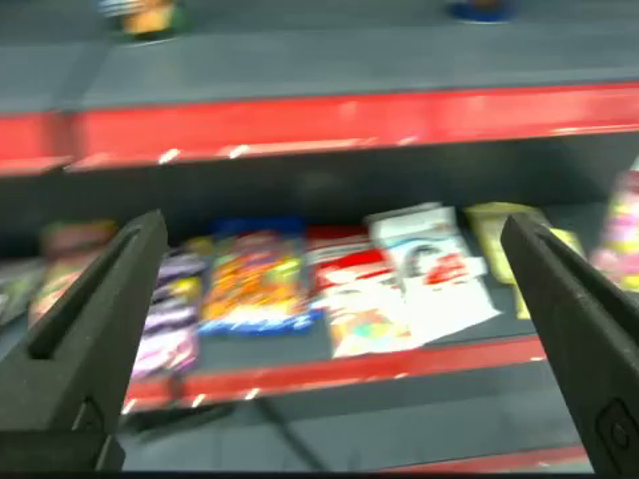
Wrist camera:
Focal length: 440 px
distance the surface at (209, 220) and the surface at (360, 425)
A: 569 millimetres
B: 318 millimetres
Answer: A: 569 millimetres
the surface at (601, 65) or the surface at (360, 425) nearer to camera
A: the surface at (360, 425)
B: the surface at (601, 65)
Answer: B: the surface at (601, 65)
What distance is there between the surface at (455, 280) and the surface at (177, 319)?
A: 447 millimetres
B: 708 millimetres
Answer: A: 447 millimetres
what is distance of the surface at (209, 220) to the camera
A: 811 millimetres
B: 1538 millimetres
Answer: A: 811 millimetres
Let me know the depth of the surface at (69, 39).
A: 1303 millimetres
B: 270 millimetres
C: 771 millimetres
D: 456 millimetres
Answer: D: 456 millimetres
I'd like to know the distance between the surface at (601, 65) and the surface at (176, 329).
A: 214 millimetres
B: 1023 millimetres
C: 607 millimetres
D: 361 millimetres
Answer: C: 607 millimetres
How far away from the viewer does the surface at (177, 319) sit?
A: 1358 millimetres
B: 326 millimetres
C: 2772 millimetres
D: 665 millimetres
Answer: D: 665 millimetres
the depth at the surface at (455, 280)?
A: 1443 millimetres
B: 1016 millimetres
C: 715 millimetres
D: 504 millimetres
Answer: C: 715 millimetres
